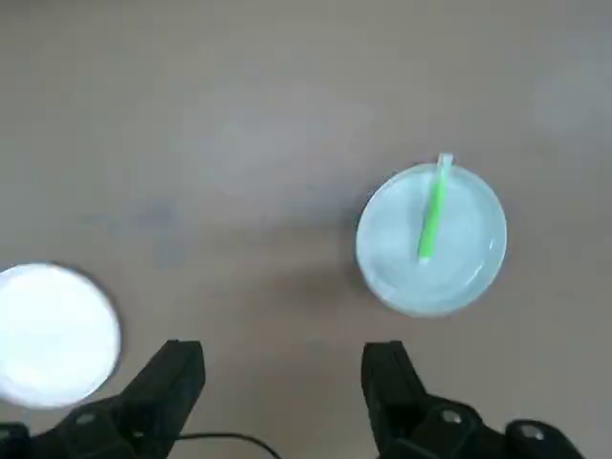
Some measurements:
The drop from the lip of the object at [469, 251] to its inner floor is 1.1cm.
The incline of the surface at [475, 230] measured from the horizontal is 6 degrees.
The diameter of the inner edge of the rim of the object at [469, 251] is 17.5cm.
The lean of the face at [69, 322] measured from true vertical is 89 degrees.
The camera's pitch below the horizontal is 84 degrees.
